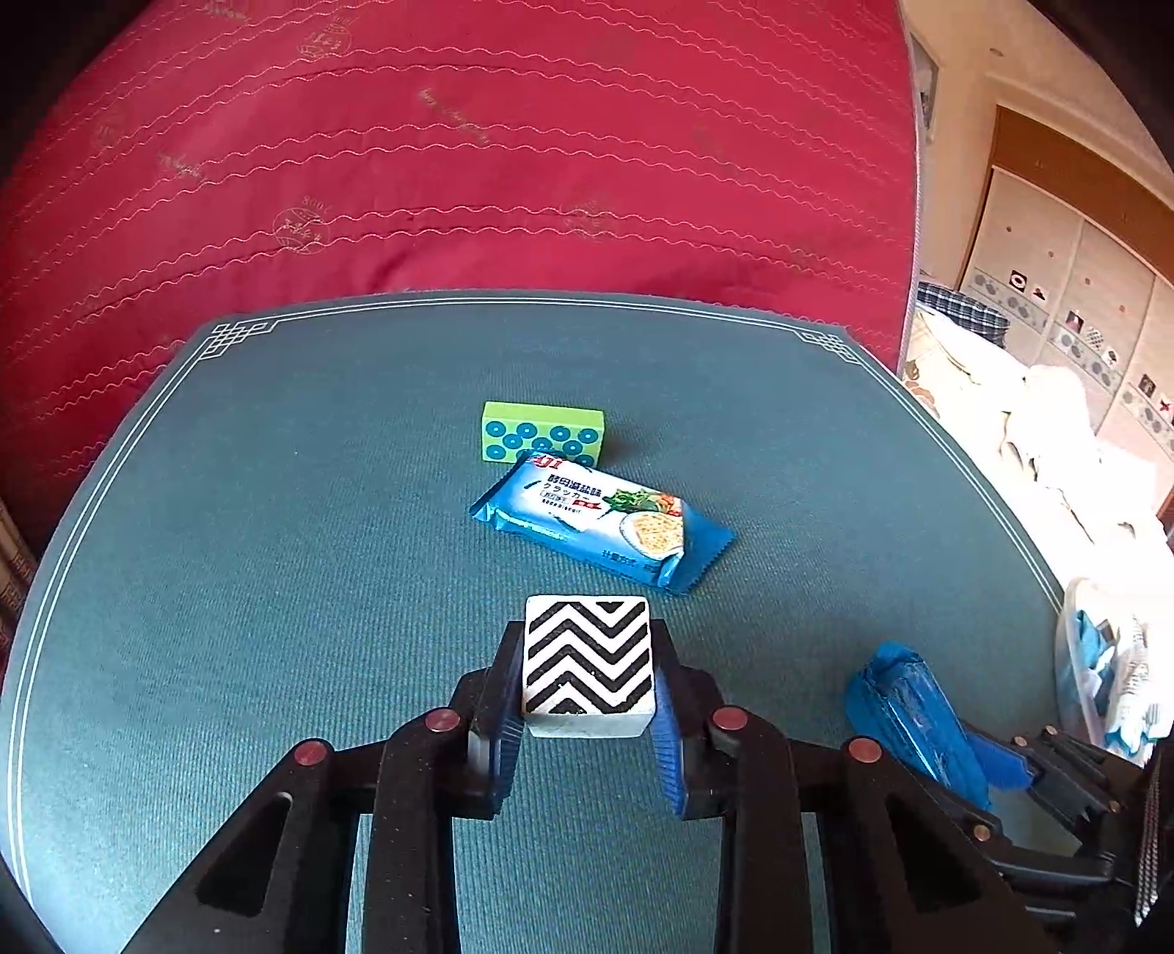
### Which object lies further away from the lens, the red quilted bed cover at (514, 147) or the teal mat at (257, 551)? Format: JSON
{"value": "red quilted bed cover"}

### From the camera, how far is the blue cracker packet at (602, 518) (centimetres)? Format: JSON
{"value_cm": 18.8}

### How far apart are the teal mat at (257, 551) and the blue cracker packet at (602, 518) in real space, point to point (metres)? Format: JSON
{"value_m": 0.164}

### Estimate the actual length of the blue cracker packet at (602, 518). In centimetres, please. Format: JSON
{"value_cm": 10.1}

